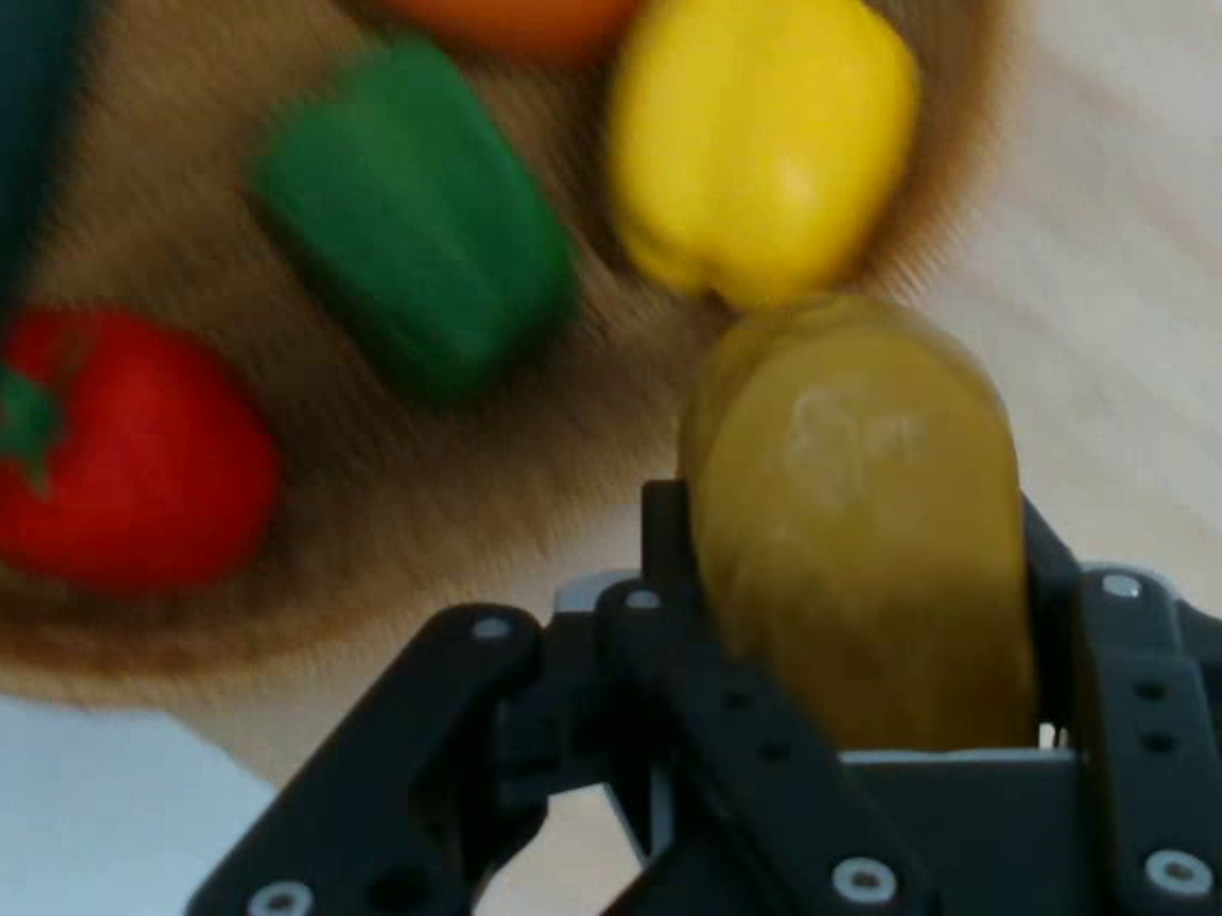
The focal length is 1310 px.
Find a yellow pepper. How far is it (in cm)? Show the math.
Location: (765, 116)
Opposite edges: (613, 88), (903, 168)
Apparent size = √((903 - 613)² + (168 - 88)²) = 301 px
Actual size ≈ 8.0 cm
Depth = focal length · actual size / apparent size = 1310 · 8.0 / 301 = 34.8 cm
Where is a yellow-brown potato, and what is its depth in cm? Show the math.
Location: (862, 528)
Opposite edges: (694, 549), (1023, 507)
Apparent size = √((1023 - 694)² + (549 - 507)²) = 332 px
Actual size ≈ 4.1 cm
Depth = focal length · actual size / apparent size = 1310 · 4.1 / 332 = 16.2 cm
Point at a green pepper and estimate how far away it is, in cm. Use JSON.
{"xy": [411, 239], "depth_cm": 33.0}
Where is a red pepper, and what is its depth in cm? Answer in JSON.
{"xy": [111, 450], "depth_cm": 31.2}
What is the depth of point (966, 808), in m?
0.111
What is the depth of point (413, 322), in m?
0.335
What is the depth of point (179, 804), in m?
0.362
